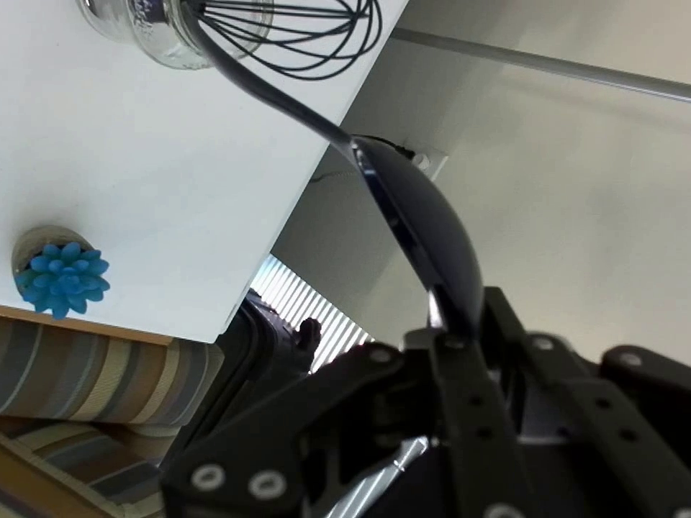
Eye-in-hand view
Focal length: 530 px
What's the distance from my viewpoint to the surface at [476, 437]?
That's 87 mm.
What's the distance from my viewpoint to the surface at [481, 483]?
That's 74 mm.
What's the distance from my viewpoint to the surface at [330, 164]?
That's 1153 mm.
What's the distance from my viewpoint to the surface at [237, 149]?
That's 537 mm.
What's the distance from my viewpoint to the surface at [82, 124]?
That's 442 mm.
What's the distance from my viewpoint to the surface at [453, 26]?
That's 1070 mm.
